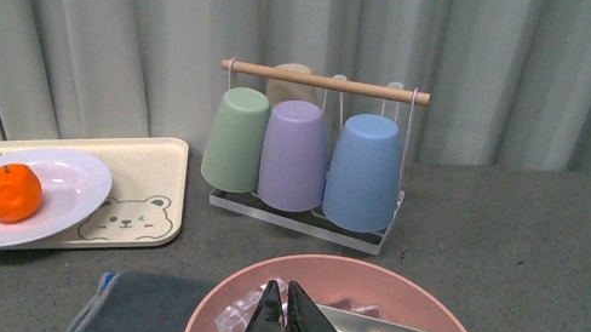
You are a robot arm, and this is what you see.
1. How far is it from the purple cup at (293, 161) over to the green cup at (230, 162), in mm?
around 82 mm
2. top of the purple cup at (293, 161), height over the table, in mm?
around 165 mm
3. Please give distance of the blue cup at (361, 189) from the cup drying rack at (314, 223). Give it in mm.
around 114 mm
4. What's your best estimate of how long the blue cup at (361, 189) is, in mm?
around 124 mm
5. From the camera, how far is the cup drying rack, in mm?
around 596 mm
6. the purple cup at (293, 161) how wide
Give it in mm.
around 70 mm
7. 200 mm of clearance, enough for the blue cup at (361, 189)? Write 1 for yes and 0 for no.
1
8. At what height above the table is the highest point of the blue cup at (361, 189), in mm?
around 163 mm
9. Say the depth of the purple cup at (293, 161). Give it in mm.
around 521 mm
